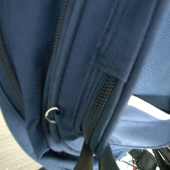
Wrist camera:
**how far away is pixel column 8, row 163 from the camera in this shot
Tell me briefly.**
Pixel column 8, row 163 sits about 0.144 m away.

**Which is closer to where the photo was taken from, pixel column 105, row 142 or pixel column 137, row 157? Tell me briefly.**
Looks like pixel column 105, row 142.

**From where this photo was taken, how far away is pixel column 19, row 53? Tell me briefly.**
It's roughly 0.070 m from the lens.

**Depth of pixel column 91, row 161 from the viewer? Tell me briefly.**
0.062 m from the camera.

**how far is it pixel column 19, row 53 to pixel column 81, row 154
Tell me briefly.**
Around 0.077 m.

**If I'm looking through this camera, how far away is pixel column 81, row 154? Tell me briefly.**
0.065 m.

